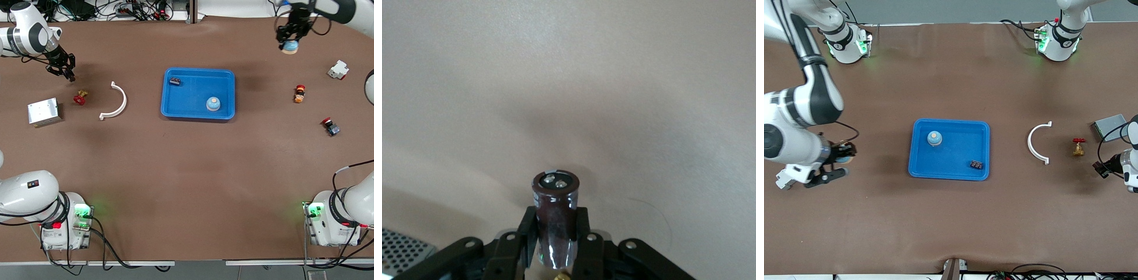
From the camera's point of view, is the dark cylindrical capacitor at pixel (556, 218) or pixel (593, 86) farther away?
Pixel (593, 86) is deeper.

Give the depth of pixel (637, 60) relative to the camera. I need it in centimetres. Roughly is fine.
Approximately 16 centimetres.

How much farther off is pixel (536, 234) than pixel (447, 266)? I need it in centimetres. Roughly is fine.
Pixel (536, 234) is 6 centimetres farther back.

Of the two, pixel (646, 182) and pixel (579, 45), which is closest to the camera?
It looks like pixel (579, 45) is nearer.

From where this photo was taken, how far away is pixel (567, 140)? I need it in centimetres. Roughly is fine.
About 18 centimetres from the camera.

